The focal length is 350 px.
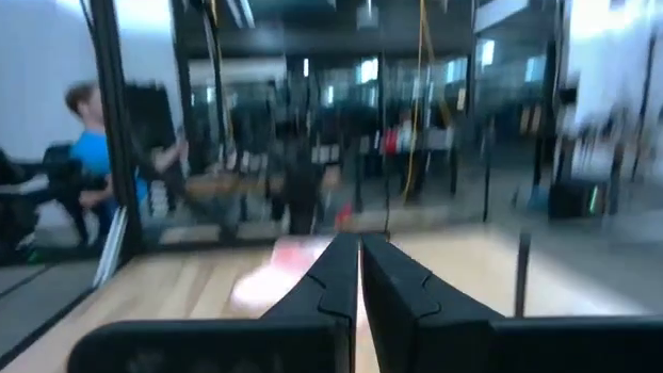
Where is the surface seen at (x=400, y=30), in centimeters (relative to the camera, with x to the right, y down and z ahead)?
(85.4, -194.3, 429.6)

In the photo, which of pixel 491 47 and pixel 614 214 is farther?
pixel 491 47

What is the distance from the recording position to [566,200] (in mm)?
3265

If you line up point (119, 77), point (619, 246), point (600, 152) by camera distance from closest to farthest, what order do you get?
point (119, 77) → point (619, 246) → point (600, 152)

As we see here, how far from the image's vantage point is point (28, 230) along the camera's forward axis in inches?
29.43

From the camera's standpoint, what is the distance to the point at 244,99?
4050 mm

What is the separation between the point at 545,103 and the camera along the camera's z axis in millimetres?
4156

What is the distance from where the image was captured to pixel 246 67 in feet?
13.142

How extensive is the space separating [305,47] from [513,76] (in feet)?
8.679

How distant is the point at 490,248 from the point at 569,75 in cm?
437.5

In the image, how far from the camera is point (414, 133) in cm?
452.7

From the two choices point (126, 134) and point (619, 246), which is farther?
point (619, 246)

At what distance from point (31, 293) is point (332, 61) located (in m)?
4.015

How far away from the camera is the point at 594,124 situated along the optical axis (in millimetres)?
3622

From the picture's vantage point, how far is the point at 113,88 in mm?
673

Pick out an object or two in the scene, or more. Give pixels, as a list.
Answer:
- person [90,144]

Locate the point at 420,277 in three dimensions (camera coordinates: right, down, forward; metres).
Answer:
(0.019, 0.019, 0.074)

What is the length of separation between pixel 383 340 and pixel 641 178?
3.903m
